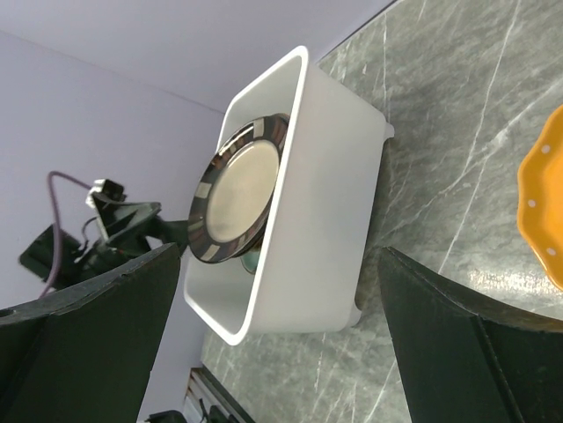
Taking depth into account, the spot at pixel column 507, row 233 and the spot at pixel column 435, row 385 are 10.9 in apart.
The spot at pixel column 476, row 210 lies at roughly 13.6 in from the camera.
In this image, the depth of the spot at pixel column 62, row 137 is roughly 32.3 in.
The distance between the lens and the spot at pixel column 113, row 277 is 4.0 in.
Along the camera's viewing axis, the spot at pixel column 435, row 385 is 3.5 in out.
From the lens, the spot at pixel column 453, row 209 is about 14.5 in away.
